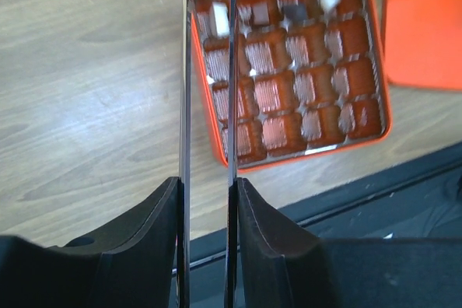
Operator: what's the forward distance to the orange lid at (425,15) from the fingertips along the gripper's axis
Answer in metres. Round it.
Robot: 0.28
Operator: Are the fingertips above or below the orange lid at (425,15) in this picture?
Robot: below
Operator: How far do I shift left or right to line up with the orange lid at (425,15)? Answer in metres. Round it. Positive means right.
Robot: 0.26
